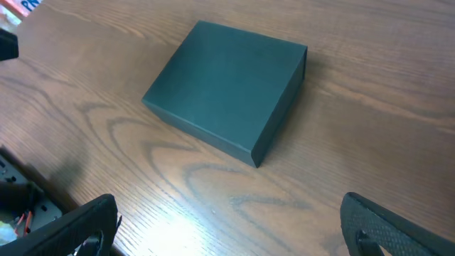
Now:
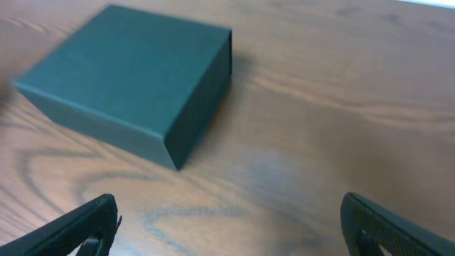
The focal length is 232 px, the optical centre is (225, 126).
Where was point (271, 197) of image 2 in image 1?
[333, 197]
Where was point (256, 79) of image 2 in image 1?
[327, 84]
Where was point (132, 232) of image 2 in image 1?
[225, 210]
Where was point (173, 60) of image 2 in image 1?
[255, 82]
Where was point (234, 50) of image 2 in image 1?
[308, 52]
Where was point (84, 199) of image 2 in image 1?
[190, 182]
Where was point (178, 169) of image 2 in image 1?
[257, 167]
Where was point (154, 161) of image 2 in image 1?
[239, 159]
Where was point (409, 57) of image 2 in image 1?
out of view
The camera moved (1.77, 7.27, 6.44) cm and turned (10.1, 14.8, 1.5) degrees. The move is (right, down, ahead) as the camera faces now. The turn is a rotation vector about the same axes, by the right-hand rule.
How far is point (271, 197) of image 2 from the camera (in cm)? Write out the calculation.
Match in image 1: (333, 197)
Lens distortion: small
Without the rotation = (333, 197) rotated by (-10.1, -14.8, -1.5) degrees = (273, 235)
Disparity in y = 235 − 197 = 38 px
Pixels from centre = 235 − 126 = 109 px
Depth = (focal length × move down − pixels from centre × move ahead) / disparity = (232 × 7.27 − 109 × 6.44) / 38 = (1686.64 − 701.96) / 38 = 984.68 / 38 = 25.9 cm
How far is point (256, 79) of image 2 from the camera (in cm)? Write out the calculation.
Match in image 1: (327, 84)
Lens distortion: small
Without the rotation = (327, 84) rotated by (-10.1, -14.8, -1.5) degrees = (260, 125)
Disparity in y = 125 − 79 = 46 px
Pixels from centre = 125 − 126 = -1 px
Depth = (focal length × move down − pixels from centre × move ahead) / disparity = (232 × 7.27 − (-1) × 6.44) / 46 = (1686.64 − (-6.44)) / 46 = 1693.08 / 46 = 36.8 cm
